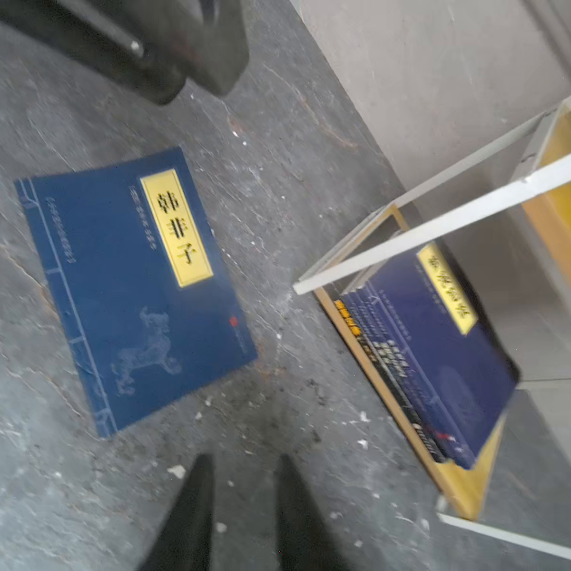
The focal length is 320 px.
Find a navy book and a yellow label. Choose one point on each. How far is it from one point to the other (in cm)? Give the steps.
Navy book: pixel (152, 316), depth ~ 25.0 cm
Yellow label: pixel (183, 246), depth ~ 27.2 cm
Difference in the image plane ~ 5.7 cm
Depth difference = 27.2 - 25.0 = 2.2 cm
Straight-line distance = sqrt(difference in the image plane**2 + depth difference**2) = sqrt(5.7**2 + 2.2**2) = 6.1 cm
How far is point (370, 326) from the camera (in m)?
0.298
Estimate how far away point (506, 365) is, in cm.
34.1
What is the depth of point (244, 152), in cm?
36.6
